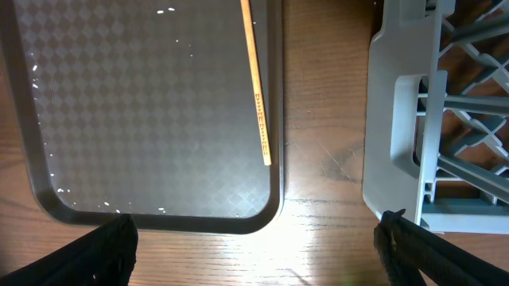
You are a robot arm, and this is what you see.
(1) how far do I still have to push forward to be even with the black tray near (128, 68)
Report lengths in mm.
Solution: Around 205 mm forward.
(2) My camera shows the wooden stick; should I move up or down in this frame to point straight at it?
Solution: Up, in the camera frame.
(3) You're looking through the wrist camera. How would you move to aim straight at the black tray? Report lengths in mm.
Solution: Needs 131 mm left and 29 mm up to point at the black tray.
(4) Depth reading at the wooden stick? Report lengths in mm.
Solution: Around 247 mm.
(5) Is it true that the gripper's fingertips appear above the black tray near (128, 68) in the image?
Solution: No.
